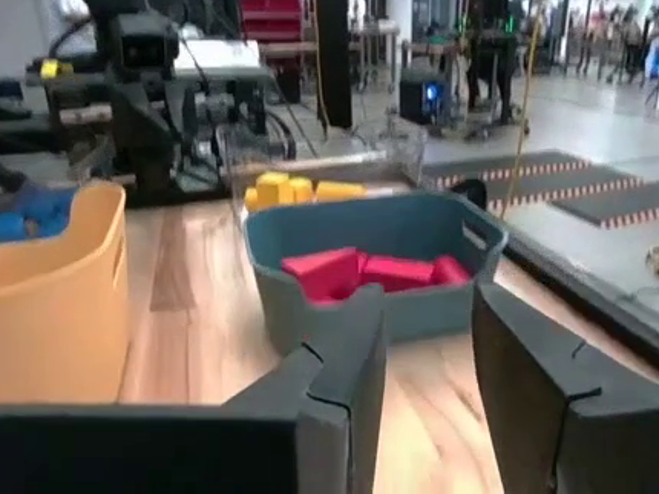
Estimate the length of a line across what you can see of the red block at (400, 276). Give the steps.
Actual span ≈ 5.9 cm
Edges: (362, 271), (429, 280)
Span in the image = √((429 - 362)² + (280 - 271)²) = 68 px
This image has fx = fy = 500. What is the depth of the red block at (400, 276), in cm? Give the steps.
Distance from the camera = focal length × actual span / span in the image = 500 × 5.9 / 68 = 43.4 cm
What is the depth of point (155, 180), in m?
0.68
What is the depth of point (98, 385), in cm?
29.9
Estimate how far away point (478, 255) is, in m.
0.44
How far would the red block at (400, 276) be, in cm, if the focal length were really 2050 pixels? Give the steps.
Distance from the camera = focal length × actual span / span in the image = 2050 × 5.9 / 68 = 177.9 cm
